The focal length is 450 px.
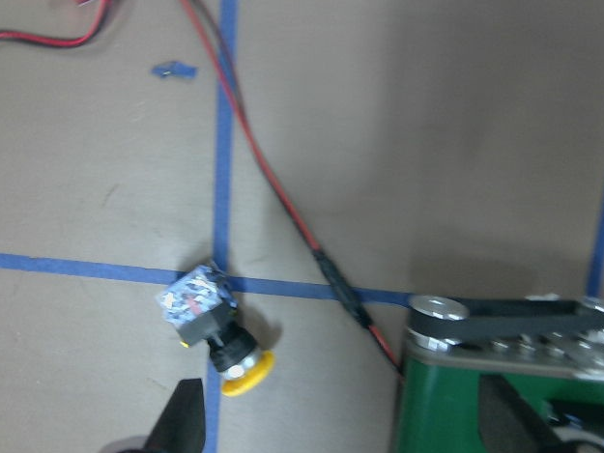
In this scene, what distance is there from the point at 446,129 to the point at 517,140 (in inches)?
1.71

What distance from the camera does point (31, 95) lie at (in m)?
0.268

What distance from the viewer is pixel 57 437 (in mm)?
311

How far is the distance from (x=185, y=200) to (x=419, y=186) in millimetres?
146

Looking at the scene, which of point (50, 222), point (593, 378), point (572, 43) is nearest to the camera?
point (593, 378)

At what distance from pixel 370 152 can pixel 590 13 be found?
0.148 metres

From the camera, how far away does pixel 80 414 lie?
30.8 cm

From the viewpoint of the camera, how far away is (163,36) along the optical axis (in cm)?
26.1

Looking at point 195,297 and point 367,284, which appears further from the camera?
point 367,284

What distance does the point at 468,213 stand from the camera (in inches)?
11.01

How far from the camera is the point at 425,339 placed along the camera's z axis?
0.222m

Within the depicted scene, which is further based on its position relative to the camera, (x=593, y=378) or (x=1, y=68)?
(x=1, y=68)

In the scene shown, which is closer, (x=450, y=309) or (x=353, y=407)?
(x=450, y=309)

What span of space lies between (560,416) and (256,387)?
180 mm

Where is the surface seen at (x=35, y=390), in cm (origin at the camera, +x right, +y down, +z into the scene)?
(-18.2, 11.2, 30.5)

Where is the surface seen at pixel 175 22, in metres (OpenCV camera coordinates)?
(-0.073, -0.118, 0.259)

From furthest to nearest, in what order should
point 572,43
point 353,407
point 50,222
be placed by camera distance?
point 353,407 > point 50,222 > point 572,43

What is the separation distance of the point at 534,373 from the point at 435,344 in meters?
0.051

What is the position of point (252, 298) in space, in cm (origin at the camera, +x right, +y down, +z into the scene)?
(-3.2, 4.7, 29.2)

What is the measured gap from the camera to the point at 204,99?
268 mm

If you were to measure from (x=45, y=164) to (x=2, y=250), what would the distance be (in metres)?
0.064

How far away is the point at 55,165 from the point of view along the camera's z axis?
0.276 m

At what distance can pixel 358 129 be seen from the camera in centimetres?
27.0
